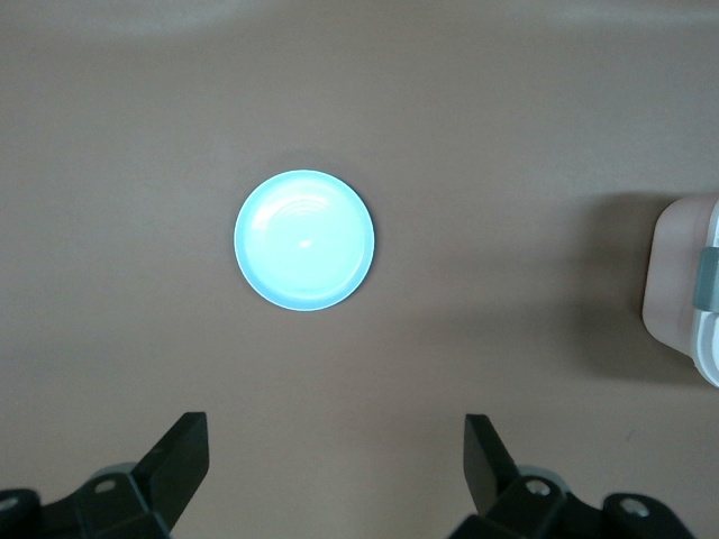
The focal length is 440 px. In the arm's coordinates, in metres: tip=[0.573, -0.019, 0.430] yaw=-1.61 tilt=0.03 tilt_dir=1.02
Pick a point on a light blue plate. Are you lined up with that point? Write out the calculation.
Light blue plate: at (303, 229)
Where the gripper would land: (363, 296)
Error right in the image: about -0.078 m
Error up in the image: about 0.093 m
Image right, in the arm's axes = (cos(yaw), sin(yaw)) = (cos(-1.61), sin(-1.61)) = (-0.039, -0.999)
Image up, in the arm's axes = (-sin(yaw), cos(yaw)) = (0.999, -0.039)
Move = error right * image right + error up * image up = -0.078 * (-0.039, -0.999) + 0.093 * (0.999, -0.039) = (0.096, 0.074) m
Goal = tip + move = (0.573, -0.019) + (0.096, 0.074) = (0.669, 0.055) m
Distance to move = sqrt(0.096^2 + 0.074^2) = 0.121 m
Lined up (within 0.02 m)? 0.121 >= 0.02, so no
